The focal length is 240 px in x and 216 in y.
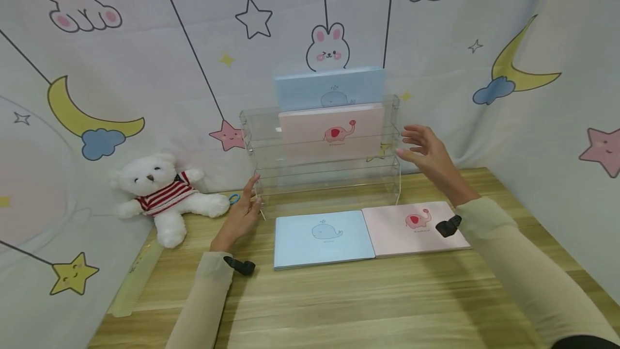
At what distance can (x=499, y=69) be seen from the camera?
525 millimetres

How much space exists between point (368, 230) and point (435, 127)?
13.65 inches

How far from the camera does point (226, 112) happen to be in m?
0.578

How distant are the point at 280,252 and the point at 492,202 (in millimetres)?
425

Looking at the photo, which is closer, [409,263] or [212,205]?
[409,263]

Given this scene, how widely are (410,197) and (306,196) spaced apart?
293mm

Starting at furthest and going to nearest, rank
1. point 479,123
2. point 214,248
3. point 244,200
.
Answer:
point 479,123 > point 244,200 > point 214,248

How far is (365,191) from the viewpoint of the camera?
27.16 inches

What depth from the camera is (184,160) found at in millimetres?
663

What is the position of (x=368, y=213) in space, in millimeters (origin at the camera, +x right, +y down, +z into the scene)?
(140, 114, 614)

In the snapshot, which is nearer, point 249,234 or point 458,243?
point 458,243

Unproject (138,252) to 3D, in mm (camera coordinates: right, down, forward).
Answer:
(-434, 215, 586)

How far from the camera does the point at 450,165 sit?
438 mm

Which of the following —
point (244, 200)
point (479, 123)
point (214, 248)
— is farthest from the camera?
point (479, 123)

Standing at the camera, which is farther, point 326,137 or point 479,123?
point 479,123

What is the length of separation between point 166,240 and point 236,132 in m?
0.337

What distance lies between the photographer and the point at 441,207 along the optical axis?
60.7 centimetres

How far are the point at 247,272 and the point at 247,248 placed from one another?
3.11 inches

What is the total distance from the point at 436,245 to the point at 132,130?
786mm

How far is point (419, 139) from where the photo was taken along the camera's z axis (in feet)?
1.704

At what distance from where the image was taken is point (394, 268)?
0.512 meters

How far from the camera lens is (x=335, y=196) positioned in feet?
2.248

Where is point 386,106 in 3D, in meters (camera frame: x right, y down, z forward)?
(0.169, -0.176, 0.556)
